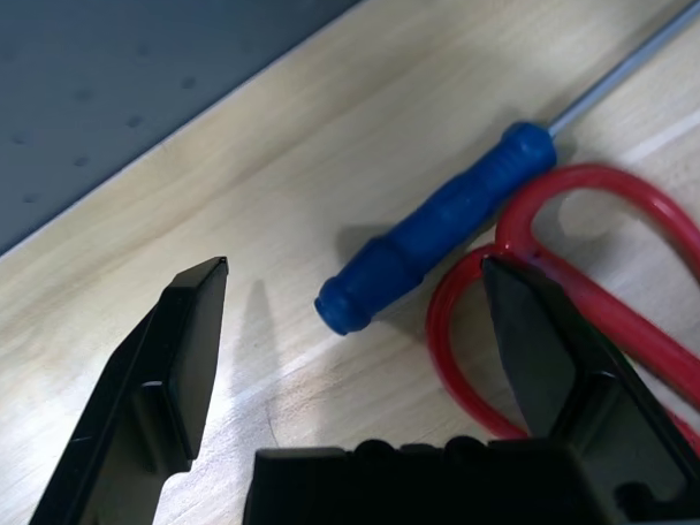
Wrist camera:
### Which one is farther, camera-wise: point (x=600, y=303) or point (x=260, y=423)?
Point (x=260, y=423) is the more distant one.

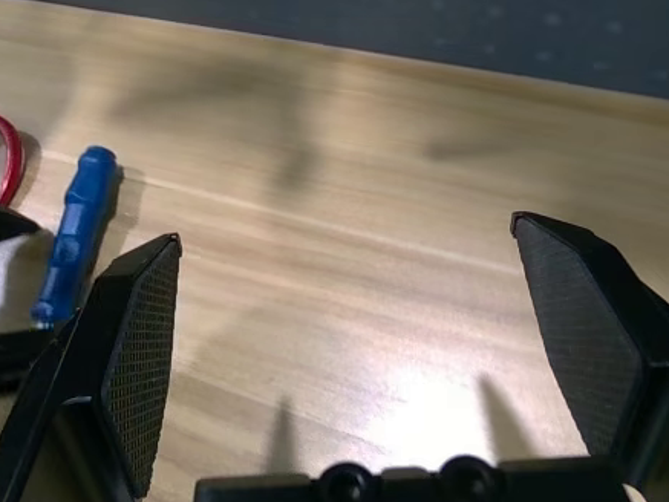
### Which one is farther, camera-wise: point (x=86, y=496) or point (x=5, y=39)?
Point (x=5, y=39) is the more distant one.

